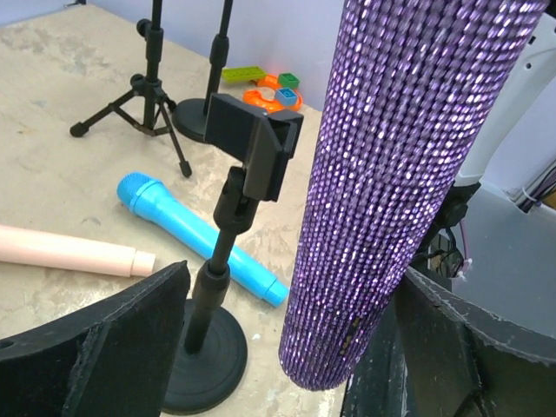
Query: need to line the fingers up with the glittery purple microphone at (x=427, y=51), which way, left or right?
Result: My answer: right.
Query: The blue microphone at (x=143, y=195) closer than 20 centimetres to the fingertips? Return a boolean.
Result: false
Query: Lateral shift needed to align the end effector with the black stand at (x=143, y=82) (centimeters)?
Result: From here, 20.7 centimetres to the left.
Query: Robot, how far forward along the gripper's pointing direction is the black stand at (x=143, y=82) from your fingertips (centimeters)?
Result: Looks like 36.5 centimetres.
